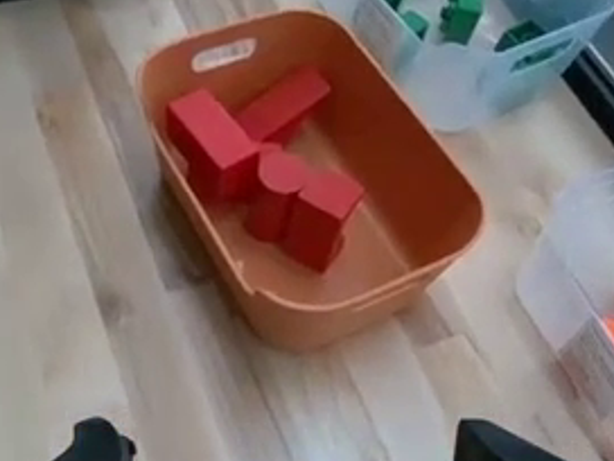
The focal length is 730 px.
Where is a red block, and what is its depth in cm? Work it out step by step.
Position in the image: (213, 143)
Endpoints: (189, 93), (239, 197)
Span in the image = sqrt((239 - 189)^2 + (197 - 93)^2) = 115 px
Physical span ≈ 7.2 cm
Depth = focal length * physical span / span in the image = 730 * 7.2 / 115 = 45.7 cm
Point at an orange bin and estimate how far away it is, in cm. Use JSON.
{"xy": [414, 227], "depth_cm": 47.0}
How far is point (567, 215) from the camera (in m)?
0.506
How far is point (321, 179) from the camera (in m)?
0.439
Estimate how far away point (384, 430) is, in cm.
43.2
